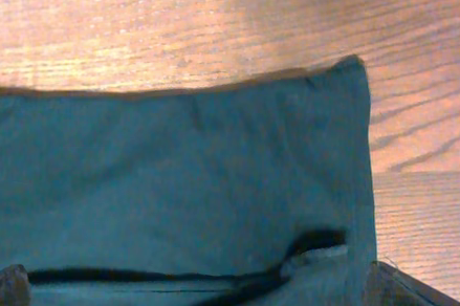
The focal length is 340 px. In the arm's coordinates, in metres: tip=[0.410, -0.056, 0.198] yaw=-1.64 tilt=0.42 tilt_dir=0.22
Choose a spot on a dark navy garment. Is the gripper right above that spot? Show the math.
Dark navy garment: pixel (177, 205)
Going straight down, the gripper lands at: (224, 199)
Offset right in the image ≈ -0.043 m
Offset up in the image ≈ -0.007 m
Image right, in the arm's axes = (cos(yaw), sin(yaw)) = (cos(-1.64), sin(-1.64)) = (-0.069, -0.998)
Image up, in the arm's axes = (-sin(yaw), cos(yaw)) = (0.998, -0.069)
Move = offset right × image right + offset up × image up = -0.043 × (-0.069, -0.998) + (-0.007) × (0.998, -0.069) = (-0.004, 0.043) m
Goal = tip + move = (0.410, -0.056) + (-0.004, 0.043) = (0.406, -0.013) m
Length of the move = √((-0.004)² + 0.043²) = 0.043 m
Lined up (within 0.02 m)? 0.043 ≥ 0.02, so no
